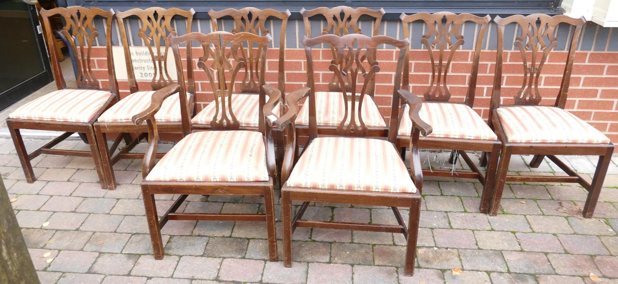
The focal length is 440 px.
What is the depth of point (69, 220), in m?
2.63
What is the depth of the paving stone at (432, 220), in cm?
260.4
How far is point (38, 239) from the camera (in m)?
2.48
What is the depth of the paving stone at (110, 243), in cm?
243.4
